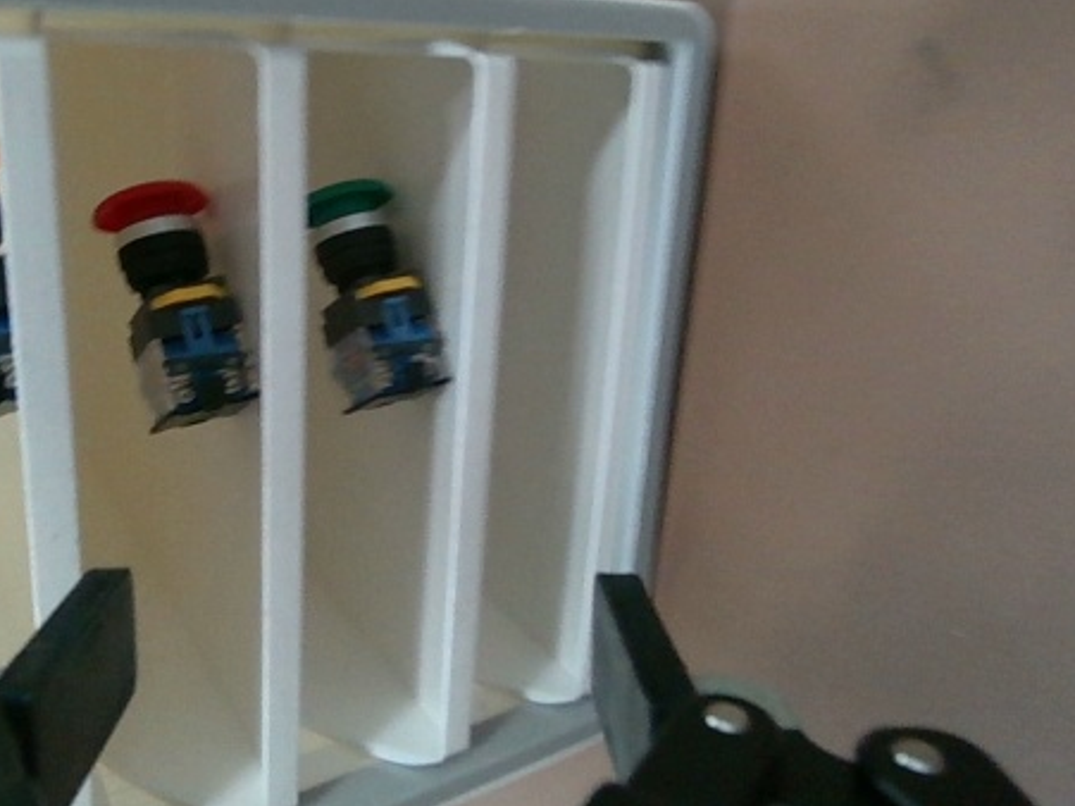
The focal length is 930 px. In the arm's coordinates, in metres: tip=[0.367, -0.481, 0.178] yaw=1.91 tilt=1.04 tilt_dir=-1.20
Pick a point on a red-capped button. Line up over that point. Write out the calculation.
Red-capped button: at (177, 304)
Spot straight below the gripper: (949, 461)
Offset right in the picture ≈ -0.145 m
Offset up in the picture ≈ 0.044 m
Picture right, in the arm's axes = (cos(yaw), sin(yaw)) = (cos(1.91), sin(1.91)) = (-0.333, 0.943)
Picture up, in the arm's axes = (-sin(yaw), cos(yaw)) = (-0.943, -0.333)
Move = offset right × picture right + offset up × picture up = -0.145 × (-0.333, 0.943) + 0.044 × (-0.943, -0.333) = (0.007, -0.151) m
New position = tip + move = (0.367, -0.481) + (0.007, -0.151) = (0.374, -0.632) m
Distance to move = √(0.007² + (-0.151)²) = 0.151 m
Lined up to begin with (within 0.02 m)? 0.151 ≥ 0.02, so no
